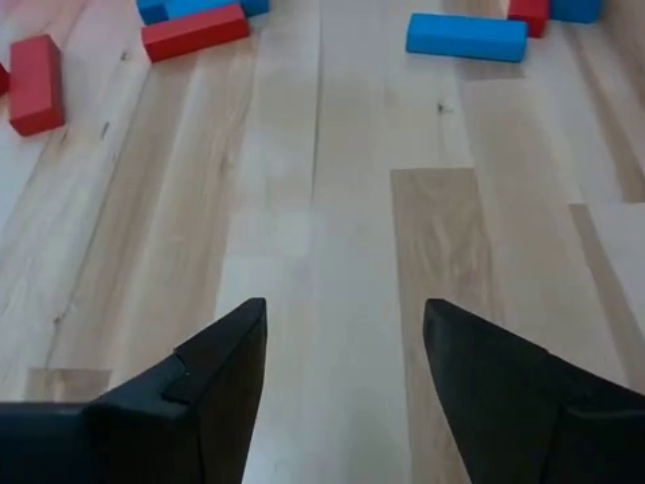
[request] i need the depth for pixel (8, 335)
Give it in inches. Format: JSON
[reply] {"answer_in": 8.0}
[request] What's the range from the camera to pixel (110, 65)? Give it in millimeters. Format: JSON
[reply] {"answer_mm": 314}
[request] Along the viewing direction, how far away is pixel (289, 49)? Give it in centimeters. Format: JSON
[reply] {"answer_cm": 31.1}
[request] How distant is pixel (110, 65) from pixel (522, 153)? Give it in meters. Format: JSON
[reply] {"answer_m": 0.287}
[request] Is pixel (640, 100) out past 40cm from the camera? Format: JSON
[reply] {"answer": false}
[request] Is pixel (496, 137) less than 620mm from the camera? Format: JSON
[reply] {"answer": true}
